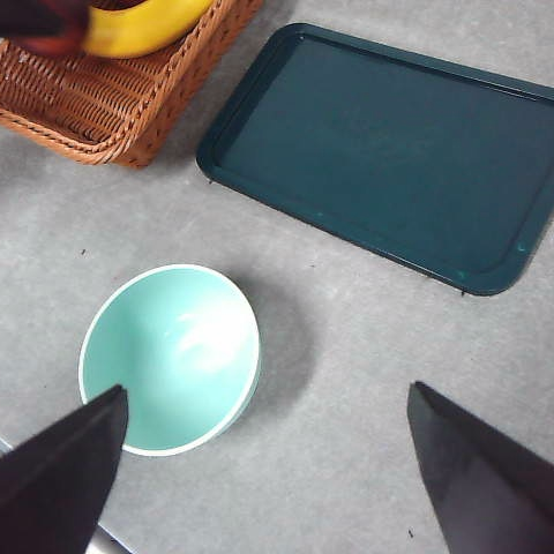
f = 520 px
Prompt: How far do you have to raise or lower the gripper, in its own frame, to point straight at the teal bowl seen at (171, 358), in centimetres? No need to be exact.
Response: Down 12 centimetres.

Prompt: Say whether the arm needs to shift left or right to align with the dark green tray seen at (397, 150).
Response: Right.

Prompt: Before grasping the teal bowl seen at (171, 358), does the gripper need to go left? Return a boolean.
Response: True

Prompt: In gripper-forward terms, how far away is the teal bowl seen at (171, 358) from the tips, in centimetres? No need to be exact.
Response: About 23 centimetres.

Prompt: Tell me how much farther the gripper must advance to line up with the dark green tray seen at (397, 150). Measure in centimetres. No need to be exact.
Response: About 29 centimetres.

